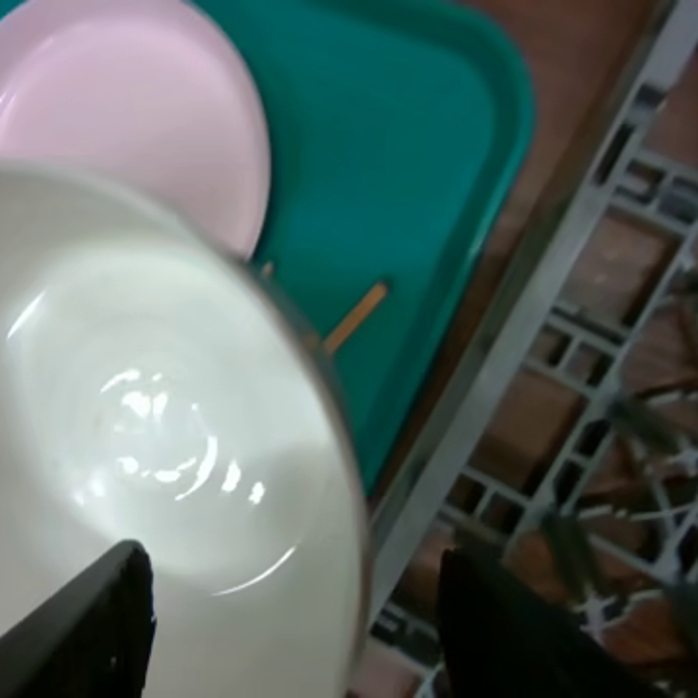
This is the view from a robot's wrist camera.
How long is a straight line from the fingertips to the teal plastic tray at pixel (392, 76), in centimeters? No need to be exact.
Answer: The gap is 24 cm.
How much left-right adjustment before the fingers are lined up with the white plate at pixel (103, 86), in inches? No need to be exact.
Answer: 4 in left, approximately.
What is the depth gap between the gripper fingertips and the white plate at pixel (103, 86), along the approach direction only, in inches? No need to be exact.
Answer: 10 in from the fingertips.
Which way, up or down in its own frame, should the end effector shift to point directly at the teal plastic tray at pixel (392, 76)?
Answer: Move the gripper up.
